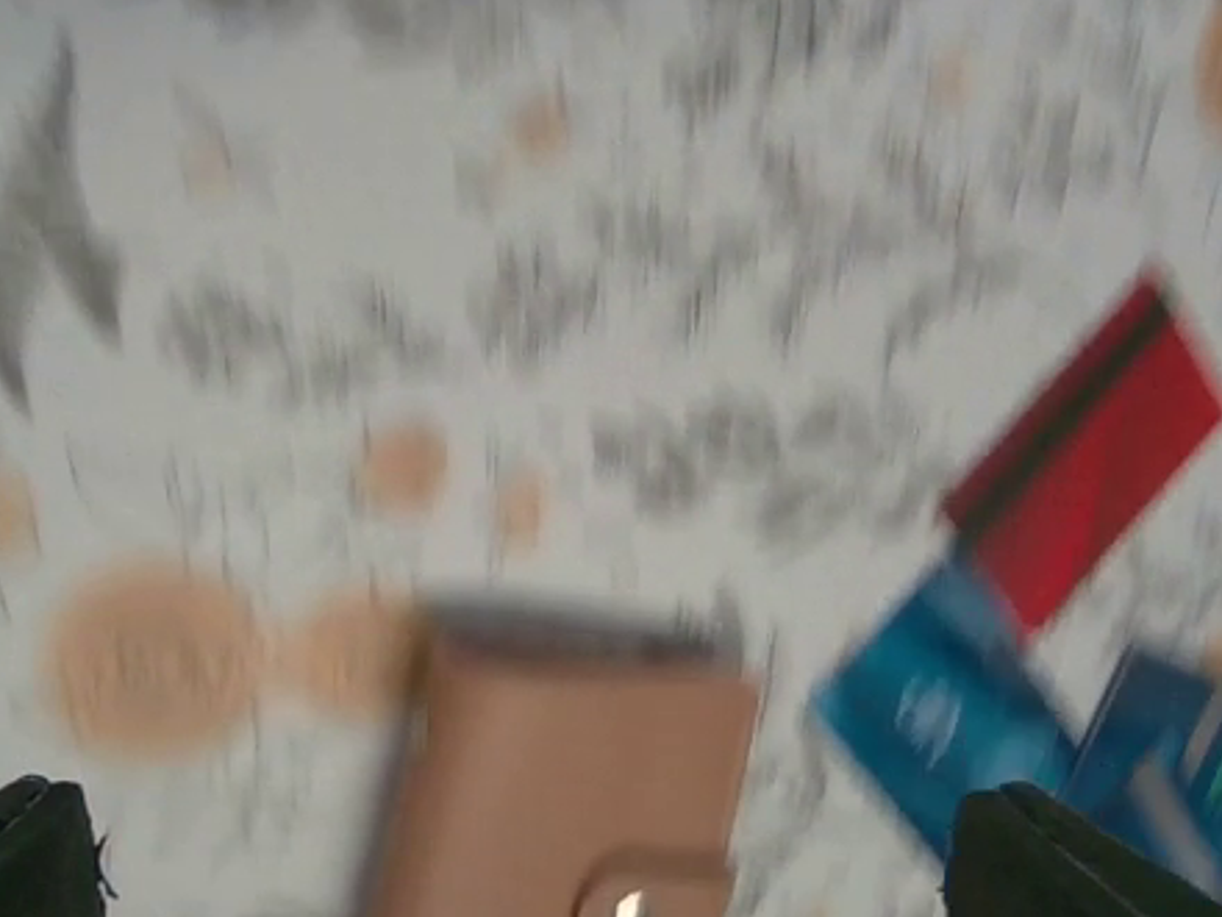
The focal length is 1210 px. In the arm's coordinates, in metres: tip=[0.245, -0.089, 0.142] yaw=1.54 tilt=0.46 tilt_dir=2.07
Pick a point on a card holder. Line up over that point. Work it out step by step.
Card holder: at (554, 854)
Spot straight below the gripper: (232, 455)
Error right in the image ≈ 0.056 m
Error up in the image ≈ -0.086 m
Image right, in the arm's axes = (cos(yaw), sin(yaw)) = (cos(1.54), sin(1.54)) = (0.031, 1.000)
Image up, in the arm's axes = (-sin(yaw), cos(yaw)) = (-1.000, 0.031)
Move = error right * image right + error up * image up = 0.056 * (0.031, 1.000) + (-0.086) * (-1.000, 0.031) = (0.088, 0.053) m
Target = tip + move = (0.245, -0.089) + (0.088, 0.053) = (0.333, -0.036) m
Length of the move = sqrt(0.088^2 + 0.053^2) = 0.103 m
Lined up already (within 0.02 m)? 0.103 >= 0.02, so no
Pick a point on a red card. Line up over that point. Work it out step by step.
Red card: at (1117, 423)
Spot straight below the gripper: (232, 455)
Error right in the image ≈ 0.220 m
Error up in the image ≈ -0.016 m, ignoring height (the point only appears above the landing spot because of the viewpoint)
Image right, in the arm's axes = (cos(yaw), sin(yaw)) = (cos(1.54), sin(1.54)) = (0.031, 1.000)
Image up, in the arm's axes = (-sin(yaw), cos(yaw)) = (-1.000, 0.031)
Move = error right * image right + error up * image up = 0.220 * (0.031, 1.000) + (-0.016) * (-1.000, 0.031) = (0.023, 0.220) m
Target = tip + move = (0.245, -0.089) + (0.023, 0.220) = (0.268, 0.131) m
Length of the move = sqrt(0.023^2 + 0.220^2) = 0.221 m
Lined up already (within 0.02 m)? 0.221 >= 0.02, so no
